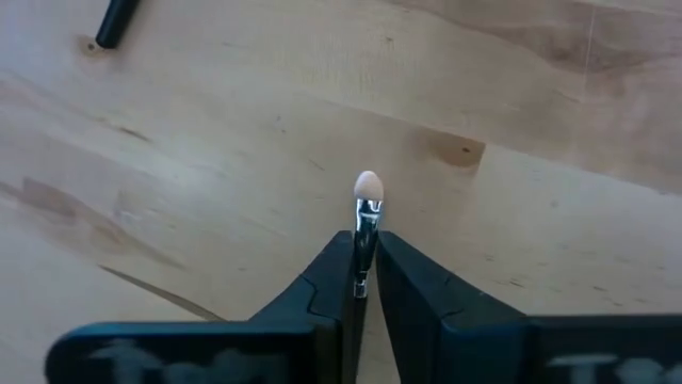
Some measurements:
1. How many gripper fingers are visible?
Two gripper fingers are visible.
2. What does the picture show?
A black two-fingered gripper holds a small applicator with a pale sponge-like tip above a light wooden surface, with part of a dark object at the top left.
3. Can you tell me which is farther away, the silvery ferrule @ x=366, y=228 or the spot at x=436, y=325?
silvery ferrule @ x=366, y=228
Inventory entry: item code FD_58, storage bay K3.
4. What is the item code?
The item code is FD_58.
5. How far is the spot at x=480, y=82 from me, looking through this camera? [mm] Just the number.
98
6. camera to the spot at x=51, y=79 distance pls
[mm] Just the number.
134
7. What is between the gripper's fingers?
A slim applicator with a pale, rounded tip is between the fingers.
